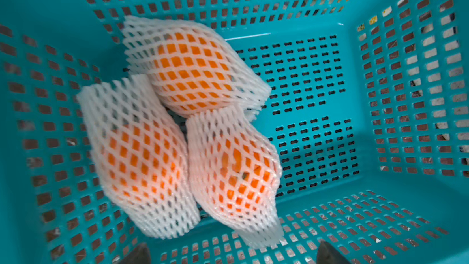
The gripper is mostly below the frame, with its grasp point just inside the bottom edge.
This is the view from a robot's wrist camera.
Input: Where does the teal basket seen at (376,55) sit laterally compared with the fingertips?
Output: About 16.4 cm to the right, I think.
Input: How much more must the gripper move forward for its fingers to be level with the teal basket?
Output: Something like 17.3 cm.
